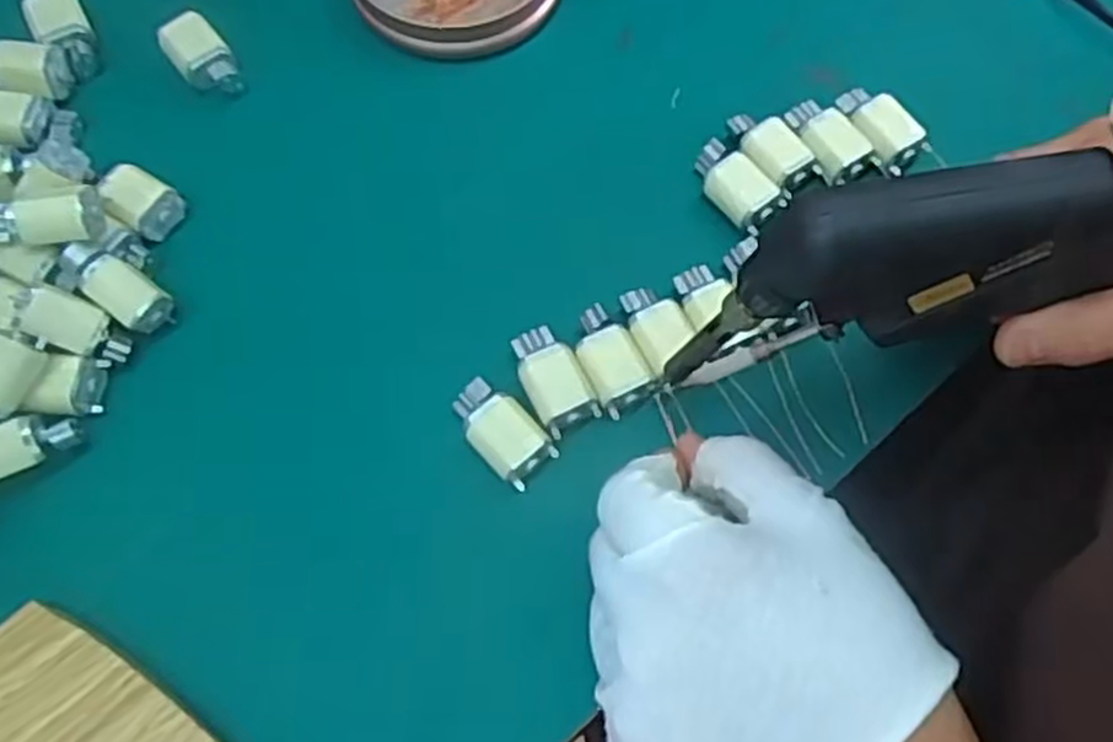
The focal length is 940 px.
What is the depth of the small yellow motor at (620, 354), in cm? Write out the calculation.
Edges: (585, 310), (636, 405)
Actual size ≈ 3.8 cm
Size in pixels = sqrt((636 - 585)^2 + (405 - 310)^2) = 108 px
Distance from the camera = focal length * actual size / size in pixels = 940 * 3.8 / 108 = 33.1 cm
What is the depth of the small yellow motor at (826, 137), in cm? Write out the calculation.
Edges: (807, 100), (858, 177)
Actual size ≈ 3.6 cm
Size in pixels = sqrt((858 - 807)^2 + (177 - 100)^2) = 92 px
Distance from the camera = focal length * actual size / size in pixels = 940 * 3.6 / 92 = 36.8 cm
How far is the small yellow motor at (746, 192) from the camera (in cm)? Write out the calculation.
Edges: (701, 150), (771, 214)
Actual size ≈ 3.6 cm
Size in pixels = sqrt((771 - 701)^2 + (214 - 150)^2) = 95 px
Distance from the camera = focal length * actual size / size in pixels = 940 * 3.6 / 95 = 35.6 cm
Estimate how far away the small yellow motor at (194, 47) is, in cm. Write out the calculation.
Edges: (171, 19), (232, 94)
Actual size ≈ 3.9 cm
Size in pixels = sqrt((232 - 171)^2 + (94 - 19)^2) = 97 px
Distance from the camera = focal length * actual size / size in pixels = 940 * 3.9 / 97 = 37.8 cm
